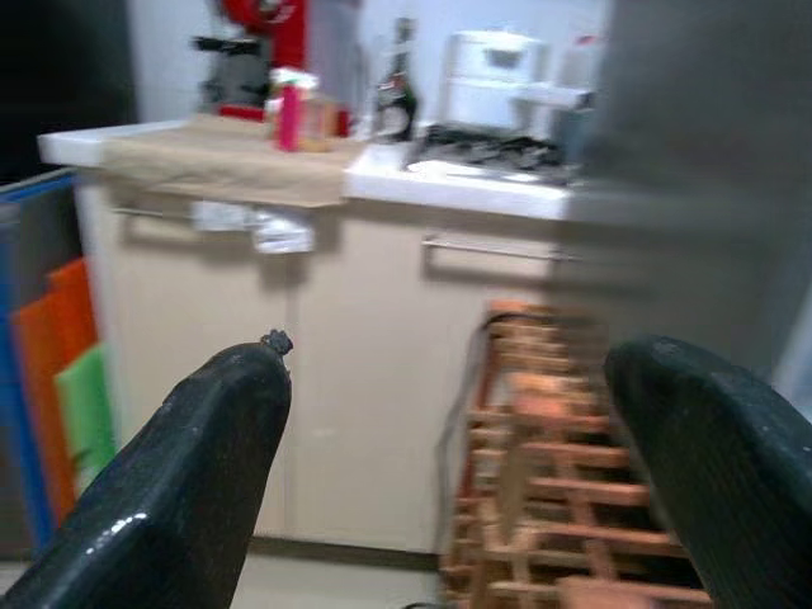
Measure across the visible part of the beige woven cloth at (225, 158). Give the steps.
Actual size ≈ 31.3 cm
Edges: (105, 144), (341, 173)
Size in the image = √((341 − 105)² + (173 − 144)²) = 238 px
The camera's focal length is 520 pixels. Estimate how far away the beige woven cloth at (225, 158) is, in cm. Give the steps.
Depth = focal length × actual size ÷ size in the image = 520 × 31.3 ÷ 238 = 68.4 cm
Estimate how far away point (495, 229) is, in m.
0.710
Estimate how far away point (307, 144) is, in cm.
76.3
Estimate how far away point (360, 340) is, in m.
0.783
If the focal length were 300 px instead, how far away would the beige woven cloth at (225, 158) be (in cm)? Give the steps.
Depth = focal length × actual size ÷ size in the image = 300 × 31.3 ÷ 238 = 39.5 cm
